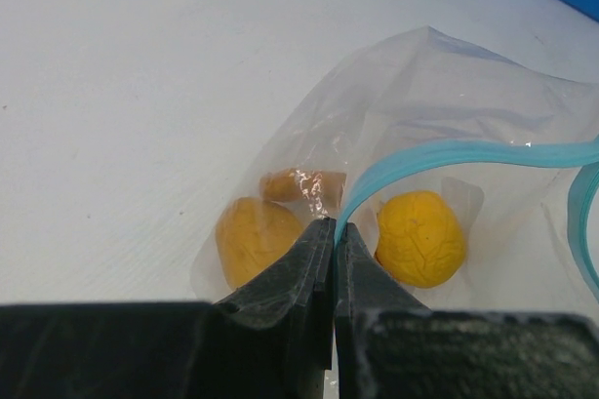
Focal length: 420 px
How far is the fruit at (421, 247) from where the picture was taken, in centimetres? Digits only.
26.9
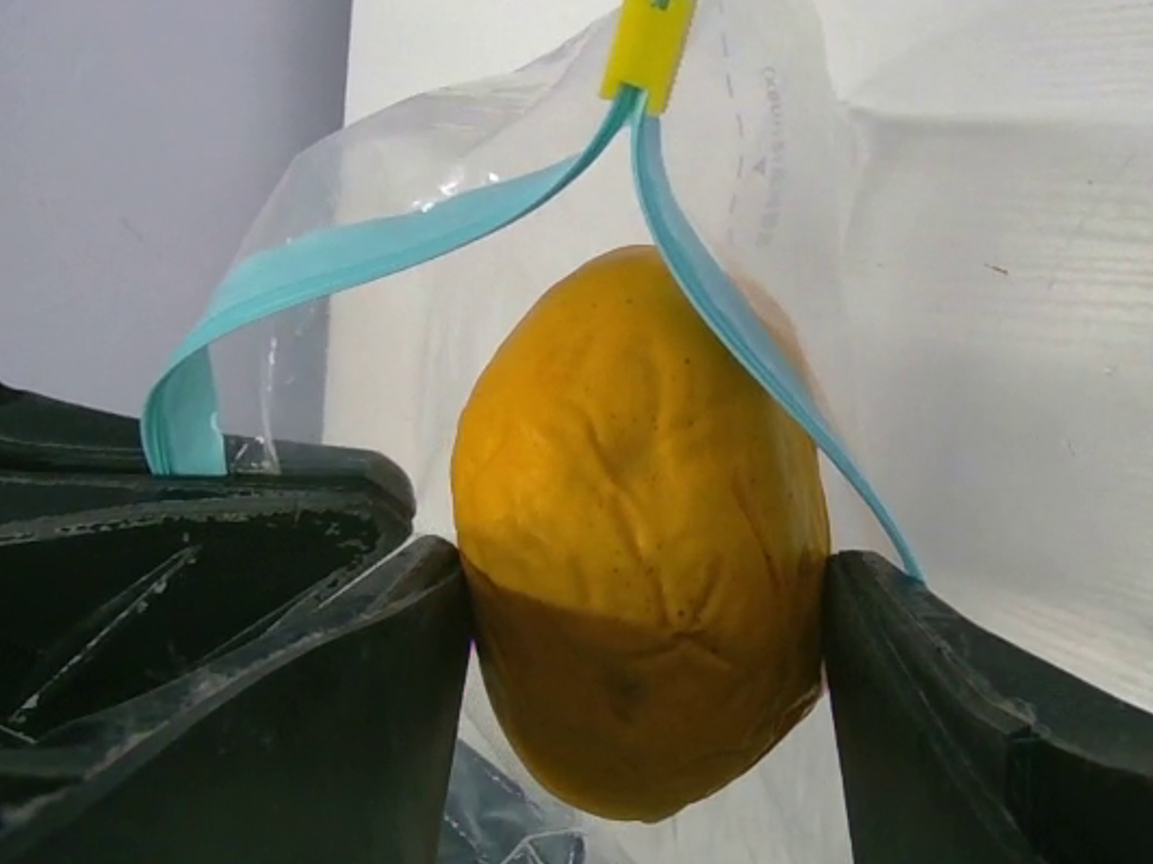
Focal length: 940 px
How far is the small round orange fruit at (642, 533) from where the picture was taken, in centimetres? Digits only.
12.1
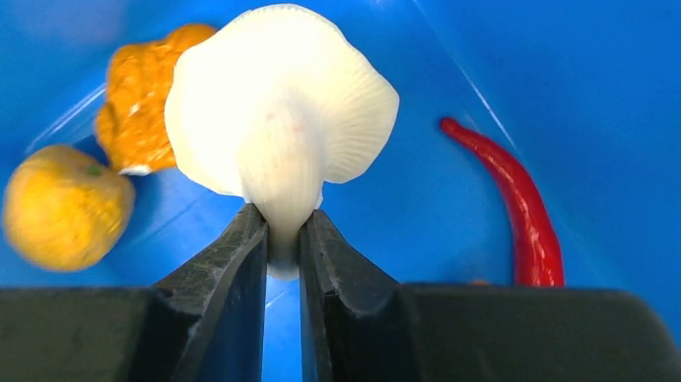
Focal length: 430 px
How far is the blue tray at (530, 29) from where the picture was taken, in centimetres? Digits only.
18.6
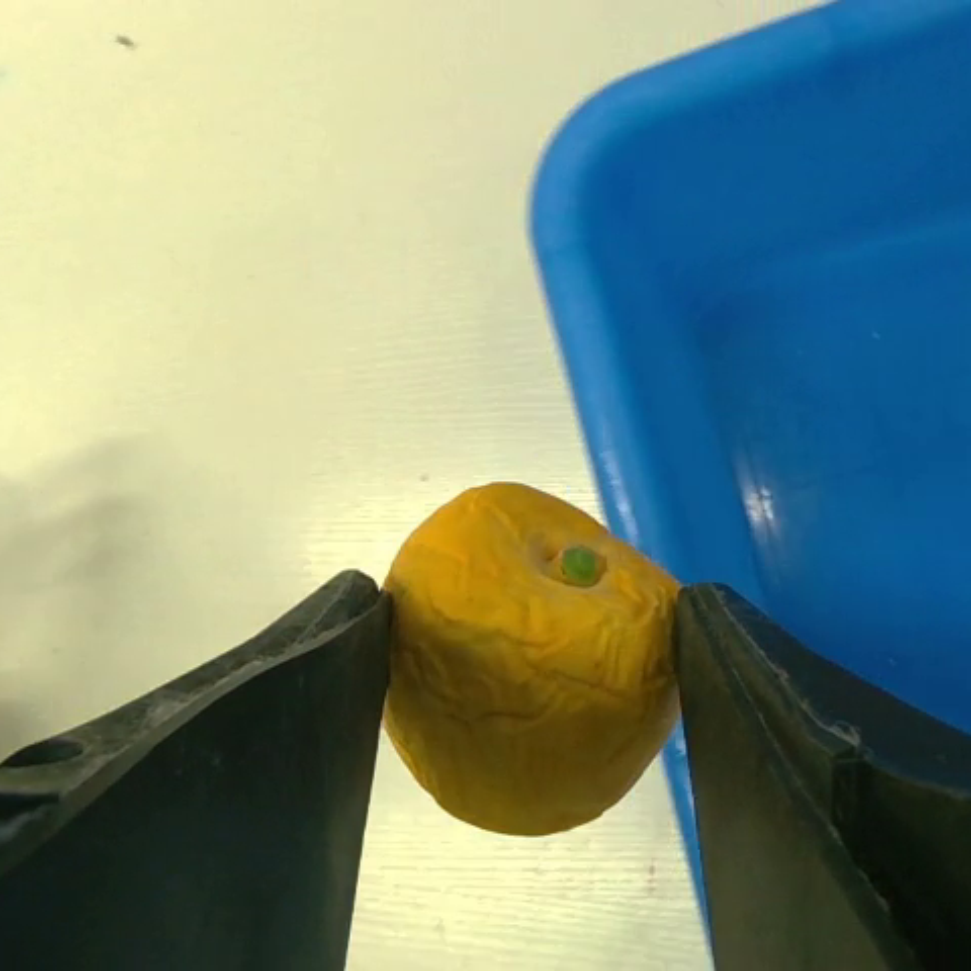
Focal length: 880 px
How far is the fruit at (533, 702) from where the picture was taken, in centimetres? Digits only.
13.0
